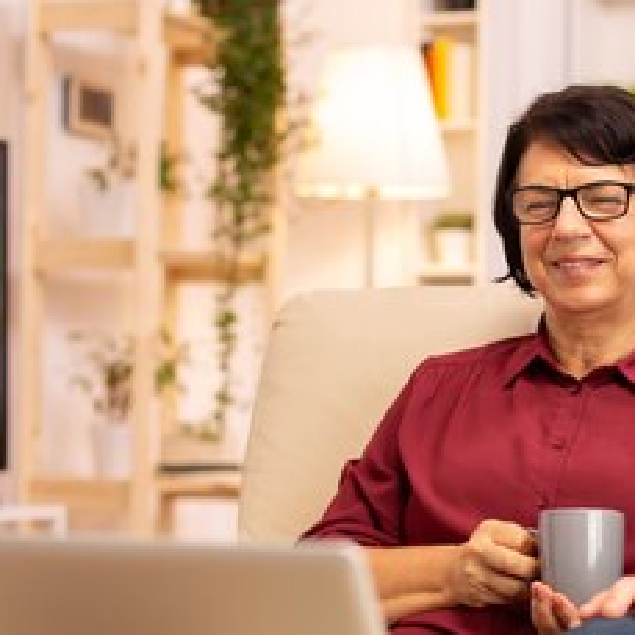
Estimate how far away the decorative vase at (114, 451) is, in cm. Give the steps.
Edge pixels: (109, 418), (109, 478)
Physical size ≈ 13.0 cm
Apparent size = 478 − 418 = 60 px
Focal length ≈ 2150 px
Distance from the camera = focal length × physical size / apparent size = 2150 × 13.0 / 60 = 465.8 cm
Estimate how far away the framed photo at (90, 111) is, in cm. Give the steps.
Edge pixels: (87, 81), (87, 138)
Physical size ≈ 12.9 cm
Apparent size = 138 − 81 = 57 px
Distance from the camera = focal length × physical size / apparent size = 2150 × 12.9 / 57 = 486.6 cm
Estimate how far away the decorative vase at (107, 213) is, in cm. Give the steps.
Edge pixels: (110, 182), (110, 238)
Physical size ≈ 12.4 cm
Apparent size = 238 − 182 = 56 px
Distance from the camera = focal length × physical size / apparent size = 2150 × 12.4 / 56 = 476.1 cm
